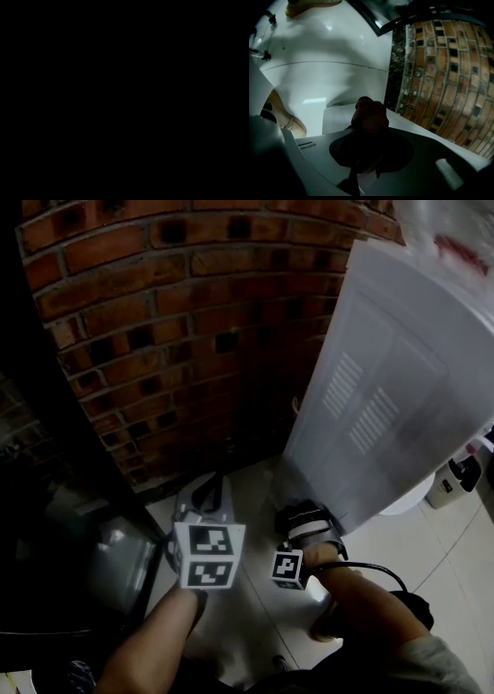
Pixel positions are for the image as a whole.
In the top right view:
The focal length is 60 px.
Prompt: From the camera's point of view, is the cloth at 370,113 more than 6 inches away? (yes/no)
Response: No

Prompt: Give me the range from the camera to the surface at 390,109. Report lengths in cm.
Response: Roughly 43.3 centimetres

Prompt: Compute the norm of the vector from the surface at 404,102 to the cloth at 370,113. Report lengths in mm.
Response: Roughly 332 millimetres

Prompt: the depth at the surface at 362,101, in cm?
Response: Roughly 11.3 centimetres

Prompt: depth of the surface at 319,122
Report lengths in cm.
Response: Roughly 24.3 centimetres

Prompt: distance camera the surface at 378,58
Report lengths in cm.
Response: Roughly 32.2 centimetres

